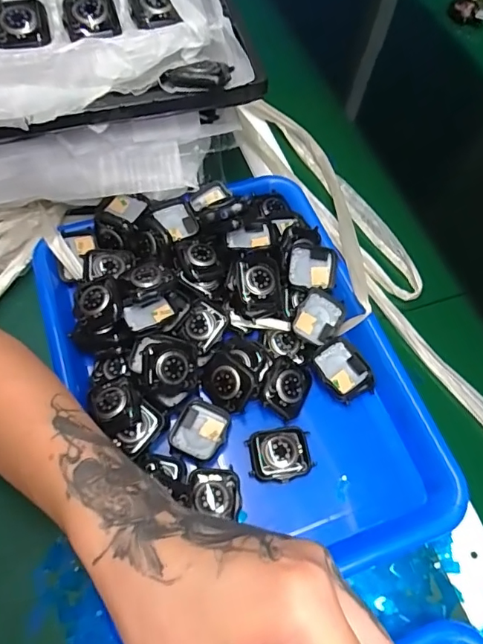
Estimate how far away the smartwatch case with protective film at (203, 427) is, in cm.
36.0
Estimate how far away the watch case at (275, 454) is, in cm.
35.4
